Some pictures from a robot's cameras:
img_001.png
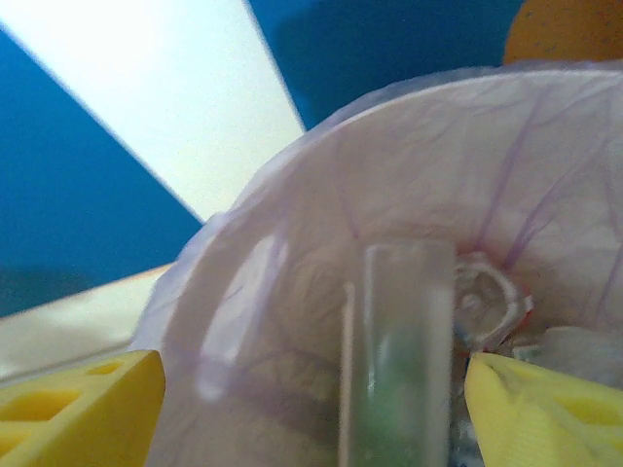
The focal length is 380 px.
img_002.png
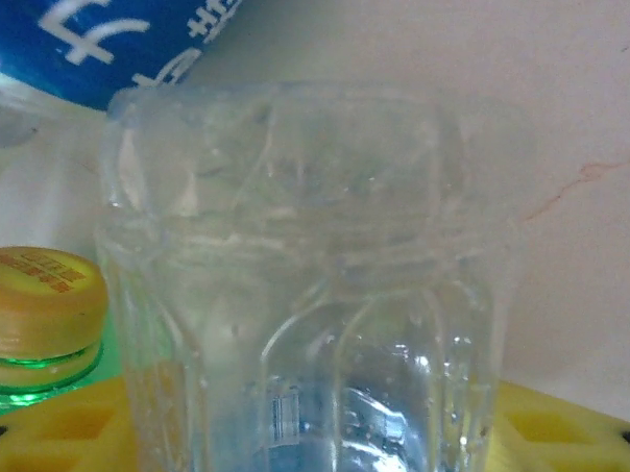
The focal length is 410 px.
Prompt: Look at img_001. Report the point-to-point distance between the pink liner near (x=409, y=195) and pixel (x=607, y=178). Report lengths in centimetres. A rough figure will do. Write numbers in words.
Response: Ten centimetres

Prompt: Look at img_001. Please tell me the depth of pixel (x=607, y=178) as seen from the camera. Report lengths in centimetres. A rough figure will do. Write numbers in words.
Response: Eighteen centimetres

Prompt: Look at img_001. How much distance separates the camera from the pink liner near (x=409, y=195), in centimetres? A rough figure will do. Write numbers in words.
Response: Twenty-three centimetres

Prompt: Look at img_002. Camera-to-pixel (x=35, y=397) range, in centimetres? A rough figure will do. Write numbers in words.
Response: Eight centimetres

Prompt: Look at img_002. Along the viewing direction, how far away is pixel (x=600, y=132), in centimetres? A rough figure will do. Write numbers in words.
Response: Eight centimetres

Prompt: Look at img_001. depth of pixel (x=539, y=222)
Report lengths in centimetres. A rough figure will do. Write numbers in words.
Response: Twenty-three centimetres

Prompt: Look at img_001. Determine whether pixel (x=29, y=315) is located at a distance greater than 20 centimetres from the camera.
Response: Yes

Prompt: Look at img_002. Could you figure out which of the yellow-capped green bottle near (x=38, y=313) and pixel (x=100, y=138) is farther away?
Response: Pixel (x=100, y=138)

